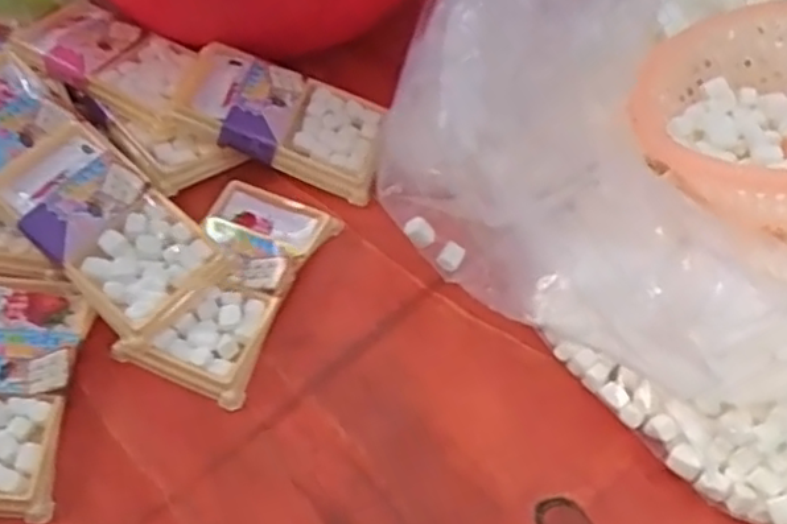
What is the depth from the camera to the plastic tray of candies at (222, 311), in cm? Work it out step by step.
Edge pixels: (282, 196), (176, 384)
Actual size parallel to the image plane ≈ 12.4 cm
Apparent size = √((282 - 176)² + (384 - 196)²) = 216 px
Focal length ≈ 820 px
Depth = focal length × actual size / apparent size = 820 × 12.4 / 216 = 47.1 cm
